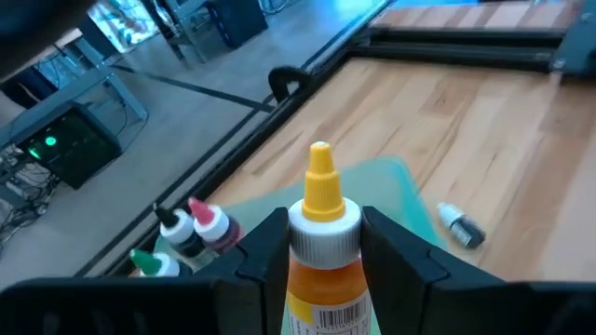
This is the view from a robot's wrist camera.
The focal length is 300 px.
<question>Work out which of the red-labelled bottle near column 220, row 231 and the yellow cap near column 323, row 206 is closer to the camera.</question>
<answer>yellow cap</answer>
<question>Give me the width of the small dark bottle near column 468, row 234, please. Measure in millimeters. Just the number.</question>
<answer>20</answer>
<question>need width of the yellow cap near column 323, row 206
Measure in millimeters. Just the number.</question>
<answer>11</answer>
